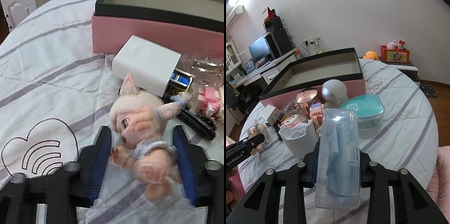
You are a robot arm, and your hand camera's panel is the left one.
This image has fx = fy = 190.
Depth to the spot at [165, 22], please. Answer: 0.157 m
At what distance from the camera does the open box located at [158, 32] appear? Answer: 0.166 m
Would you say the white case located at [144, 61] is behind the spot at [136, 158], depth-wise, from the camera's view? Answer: Yes
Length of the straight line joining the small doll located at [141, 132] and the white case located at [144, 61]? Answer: 0.064 m
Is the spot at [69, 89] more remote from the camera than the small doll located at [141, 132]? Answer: Yes
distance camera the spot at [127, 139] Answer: 0.113 m
